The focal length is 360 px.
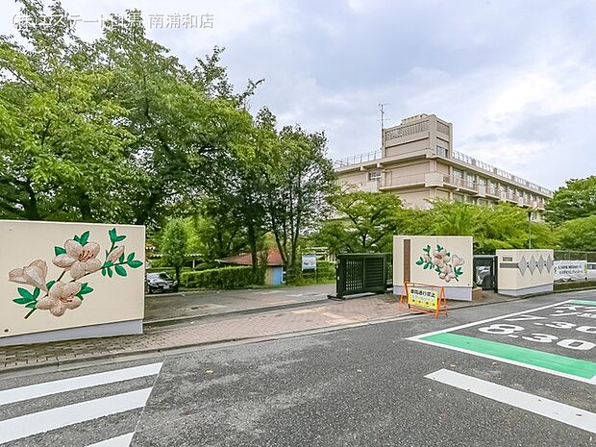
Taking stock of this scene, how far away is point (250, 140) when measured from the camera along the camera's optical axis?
470 inches

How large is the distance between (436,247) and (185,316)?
307 inches

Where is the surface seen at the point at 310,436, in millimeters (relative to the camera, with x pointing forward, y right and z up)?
(3061, 103, -1831)

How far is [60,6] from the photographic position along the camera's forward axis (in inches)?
389

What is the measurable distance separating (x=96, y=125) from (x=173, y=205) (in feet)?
18.9

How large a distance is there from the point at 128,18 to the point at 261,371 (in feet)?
34.0

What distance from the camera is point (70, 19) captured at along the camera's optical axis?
10070 mm

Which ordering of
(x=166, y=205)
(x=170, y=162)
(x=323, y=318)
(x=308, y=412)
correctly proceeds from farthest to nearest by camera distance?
1. (x=166, y=205)
2. (x=170, y=162)
3. (x=323, y=318)
4. (x=308, y=412)

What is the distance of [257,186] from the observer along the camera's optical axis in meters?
17.9

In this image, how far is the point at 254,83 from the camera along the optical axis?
1356cm

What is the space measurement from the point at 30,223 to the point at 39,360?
6.92 ft

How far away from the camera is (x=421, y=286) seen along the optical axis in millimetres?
9875

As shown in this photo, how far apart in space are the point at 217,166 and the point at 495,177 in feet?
107

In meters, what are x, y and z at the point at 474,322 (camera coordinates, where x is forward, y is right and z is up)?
(8.22, 4.06, -2.28)

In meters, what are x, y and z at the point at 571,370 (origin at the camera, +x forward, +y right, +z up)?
(4.87, 3.73, -2.01)

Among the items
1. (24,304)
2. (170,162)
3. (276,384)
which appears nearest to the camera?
(276,384)

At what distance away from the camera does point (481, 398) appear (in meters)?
3.89

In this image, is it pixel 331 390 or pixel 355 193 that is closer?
pixel 331 390

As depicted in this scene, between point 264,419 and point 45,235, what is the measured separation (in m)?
4.68

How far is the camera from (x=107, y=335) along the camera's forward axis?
20.7 feet

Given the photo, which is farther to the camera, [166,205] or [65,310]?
[166,205]

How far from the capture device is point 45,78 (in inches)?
332

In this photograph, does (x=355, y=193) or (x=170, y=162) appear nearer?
(x=170, y=162)
